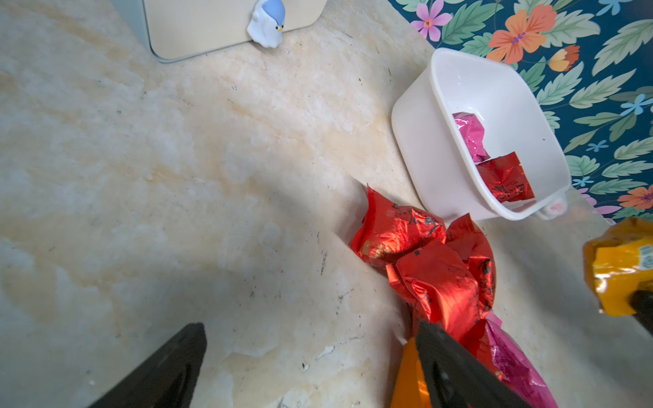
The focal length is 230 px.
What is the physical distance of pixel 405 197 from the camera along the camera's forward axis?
0.769 ft

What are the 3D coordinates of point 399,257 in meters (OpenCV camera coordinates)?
(0.062, 0.037, 0.172)

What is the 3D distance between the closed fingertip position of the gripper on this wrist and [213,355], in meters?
0.069

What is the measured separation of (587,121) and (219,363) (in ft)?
2.210

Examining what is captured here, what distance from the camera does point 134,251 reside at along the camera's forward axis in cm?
12.2

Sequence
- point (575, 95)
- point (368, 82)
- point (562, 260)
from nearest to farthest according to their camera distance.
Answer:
1. point (368, 82)
2. point (562, 260)
3. point (575, 95)

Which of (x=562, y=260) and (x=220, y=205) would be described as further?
(x=562, y=260)

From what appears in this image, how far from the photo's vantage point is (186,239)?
0.135 meters

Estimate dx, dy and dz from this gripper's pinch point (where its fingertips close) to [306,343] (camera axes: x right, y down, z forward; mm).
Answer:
(-7, 34, 53)

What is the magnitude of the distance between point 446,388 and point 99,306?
0.155 m

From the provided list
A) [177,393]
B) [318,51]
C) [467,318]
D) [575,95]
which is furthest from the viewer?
[575,95]

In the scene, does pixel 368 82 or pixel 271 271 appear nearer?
pixel 271 271

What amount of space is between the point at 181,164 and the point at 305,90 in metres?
0.126

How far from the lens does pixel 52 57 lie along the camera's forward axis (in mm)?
131

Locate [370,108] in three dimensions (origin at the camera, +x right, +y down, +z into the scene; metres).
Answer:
(0.059, -0.099, 0.251)

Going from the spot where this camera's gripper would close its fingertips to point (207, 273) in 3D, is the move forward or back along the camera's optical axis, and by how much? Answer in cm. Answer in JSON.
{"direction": "forward", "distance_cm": 4.0}

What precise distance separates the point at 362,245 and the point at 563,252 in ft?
1.403

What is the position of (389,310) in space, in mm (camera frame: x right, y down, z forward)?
(58, 81, 185)

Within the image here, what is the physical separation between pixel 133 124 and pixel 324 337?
0.579ft

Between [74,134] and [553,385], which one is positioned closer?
[74,134]

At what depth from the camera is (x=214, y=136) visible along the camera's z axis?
0.161 m

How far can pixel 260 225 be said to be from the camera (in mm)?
157

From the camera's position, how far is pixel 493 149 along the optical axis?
0.335 meters

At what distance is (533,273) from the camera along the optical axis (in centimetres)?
31.0

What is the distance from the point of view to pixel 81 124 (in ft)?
0.420

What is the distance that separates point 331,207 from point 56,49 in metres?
0.194

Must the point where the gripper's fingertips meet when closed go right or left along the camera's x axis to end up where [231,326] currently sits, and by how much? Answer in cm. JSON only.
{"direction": "left", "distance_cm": 5.0}
